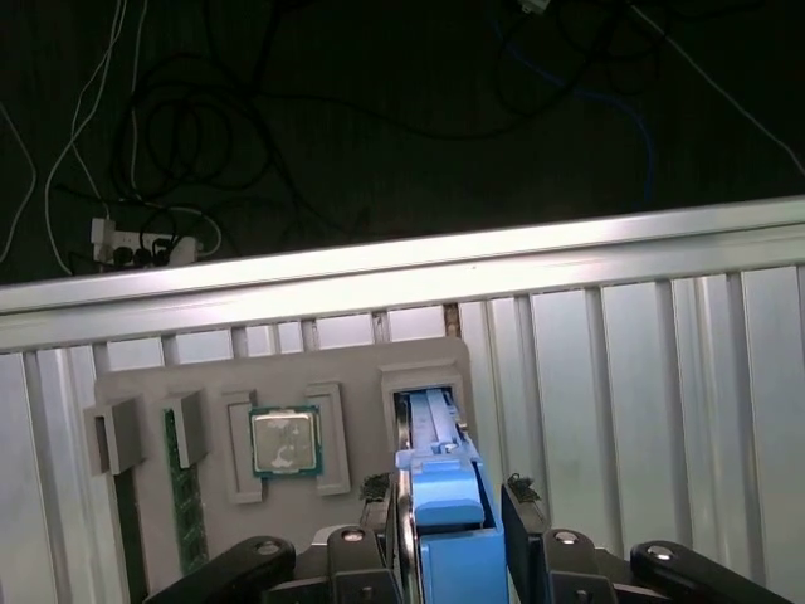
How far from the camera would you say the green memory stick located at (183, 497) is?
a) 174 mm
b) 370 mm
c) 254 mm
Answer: c)
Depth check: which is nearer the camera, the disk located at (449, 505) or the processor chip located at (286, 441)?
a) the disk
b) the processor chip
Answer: a)
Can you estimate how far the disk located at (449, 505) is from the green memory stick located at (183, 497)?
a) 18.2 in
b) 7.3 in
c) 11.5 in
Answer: b)
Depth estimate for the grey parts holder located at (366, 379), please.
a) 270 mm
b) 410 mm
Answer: a)
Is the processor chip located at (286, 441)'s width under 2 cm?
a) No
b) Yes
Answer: a)
